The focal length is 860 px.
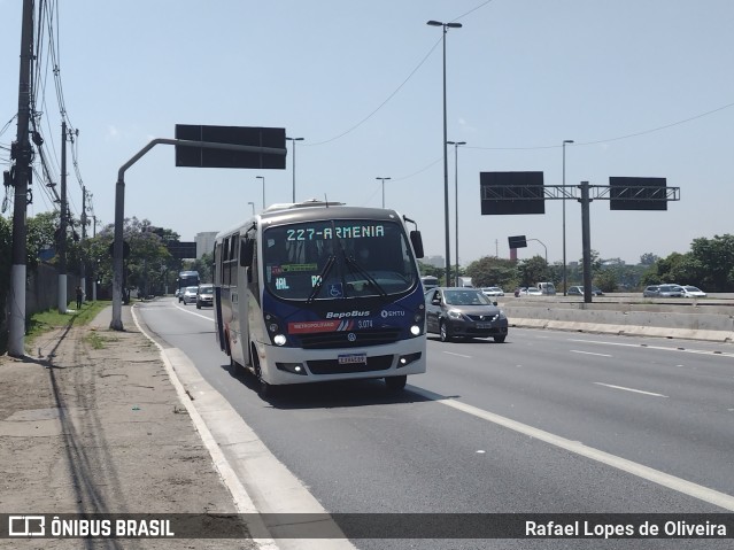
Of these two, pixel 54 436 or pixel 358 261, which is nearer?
pixel 54 436

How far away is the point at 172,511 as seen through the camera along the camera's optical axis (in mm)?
6720

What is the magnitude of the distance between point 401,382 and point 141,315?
39.7 meters

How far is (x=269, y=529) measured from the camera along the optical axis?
6.35m

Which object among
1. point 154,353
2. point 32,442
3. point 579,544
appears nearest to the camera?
point 579,544

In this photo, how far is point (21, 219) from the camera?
19380 millimetres

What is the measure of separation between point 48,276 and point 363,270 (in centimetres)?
4058

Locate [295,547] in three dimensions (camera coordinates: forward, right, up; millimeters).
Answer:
(5957, -492, -1882)

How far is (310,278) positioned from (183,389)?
11.2 feet

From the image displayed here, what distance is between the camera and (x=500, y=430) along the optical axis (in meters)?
10.1

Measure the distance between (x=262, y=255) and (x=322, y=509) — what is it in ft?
20.9

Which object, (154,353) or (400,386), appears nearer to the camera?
(400,386)

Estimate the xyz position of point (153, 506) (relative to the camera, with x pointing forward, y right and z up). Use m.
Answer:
(6.85, -1.70, -1.85)

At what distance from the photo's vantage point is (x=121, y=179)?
30.8 meters

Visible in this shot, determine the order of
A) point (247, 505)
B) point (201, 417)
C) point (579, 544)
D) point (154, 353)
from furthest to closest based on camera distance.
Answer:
point (154, 353), point (201, 417), point (247, 505), point (579, 544)

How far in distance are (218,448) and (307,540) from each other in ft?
10.7

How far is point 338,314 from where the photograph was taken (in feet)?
40.3

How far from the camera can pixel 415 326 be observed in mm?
12750

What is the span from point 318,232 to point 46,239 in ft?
225

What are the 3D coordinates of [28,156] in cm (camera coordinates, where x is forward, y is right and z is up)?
(1938, -762, 266)

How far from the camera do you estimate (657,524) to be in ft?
20.4

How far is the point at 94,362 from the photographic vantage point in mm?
19270

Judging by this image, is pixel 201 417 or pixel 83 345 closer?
pixel 201 417
